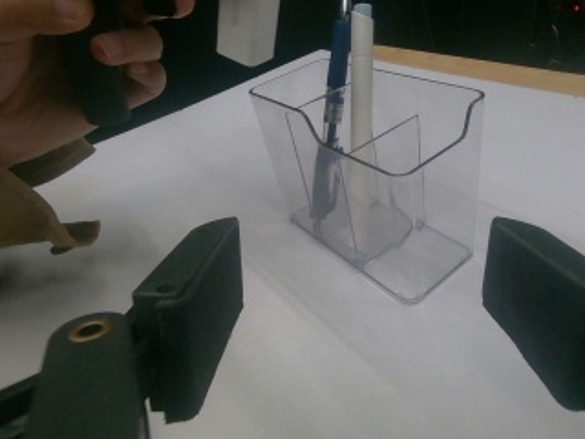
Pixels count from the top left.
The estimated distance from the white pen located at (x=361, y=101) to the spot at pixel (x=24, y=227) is 23 centimetres.
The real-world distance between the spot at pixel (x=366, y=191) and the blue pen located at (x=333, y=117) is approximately 7 centimetres.
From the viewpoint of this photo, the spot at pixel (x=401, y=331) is 20 centimetres away.
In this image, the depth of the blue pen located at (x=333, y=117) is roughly 24 centimetres.
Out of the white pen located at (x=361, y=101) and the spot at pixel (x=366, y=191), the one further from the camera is the white pen located at (x=361, y=101).
